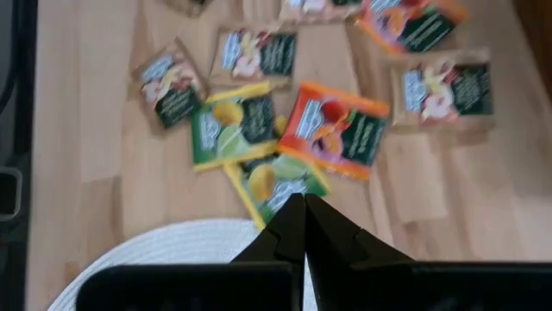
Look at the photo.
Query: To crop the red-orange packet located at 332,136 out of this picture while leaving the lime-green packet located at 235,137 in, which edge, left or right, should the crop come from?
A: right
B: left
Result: A
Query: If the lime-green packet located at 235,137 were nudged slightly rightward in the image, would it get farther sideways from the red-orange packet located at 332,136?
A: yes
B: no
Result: B
